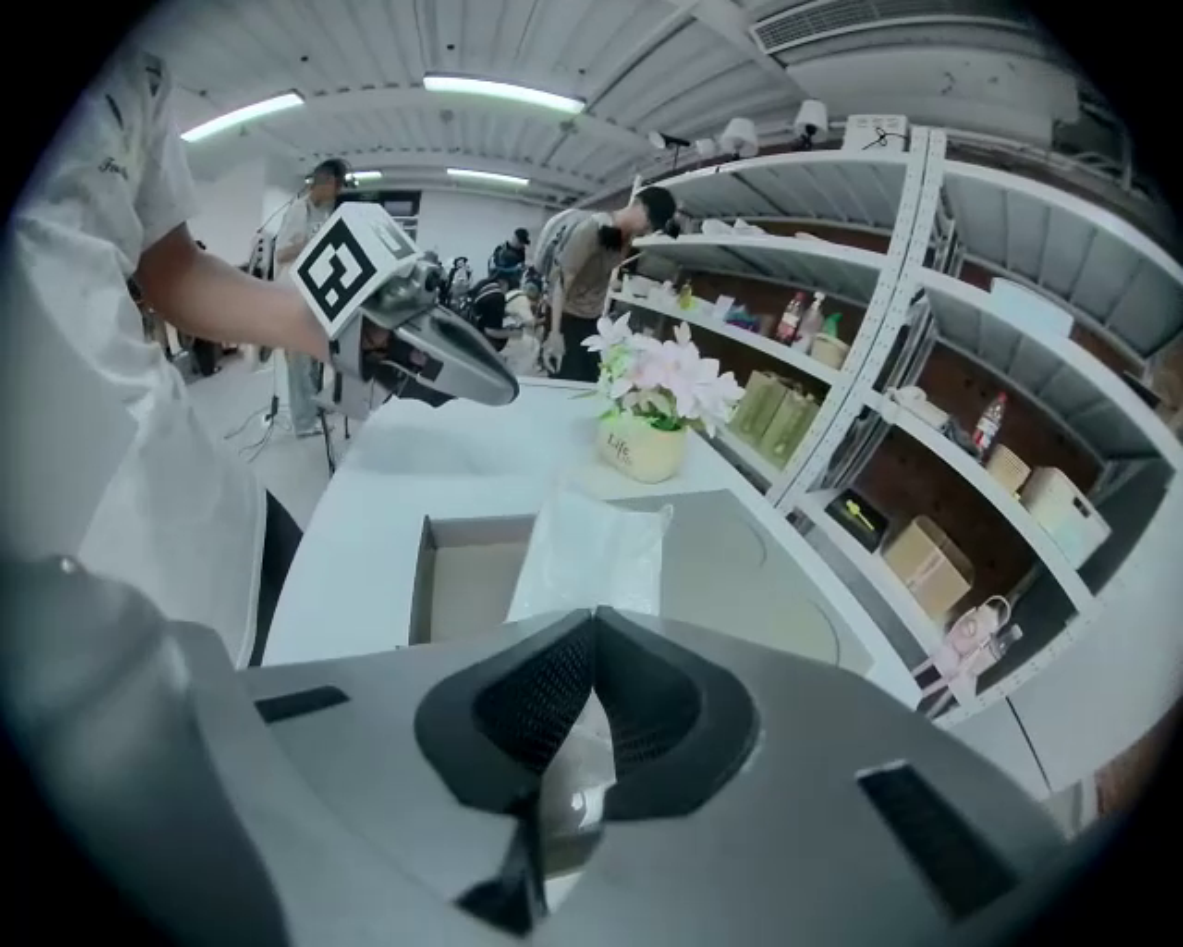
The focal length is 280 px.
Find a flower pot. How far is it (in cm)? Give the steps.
Location: (642, 452)
Opposite edges: (598, 438), (680, 460)
Apparent span = sqrt((680 - 598)**2 + (460 - 438)**2) = 85 px
True span ~ 11.9 cm
Distance = focal length * true span / apparent span = 280 * 11.9 / 85 = 39.2 cm
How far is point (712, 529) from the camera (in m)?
0.254
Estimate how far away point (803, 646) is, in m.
0.164
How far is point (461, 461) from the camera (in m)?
0.333
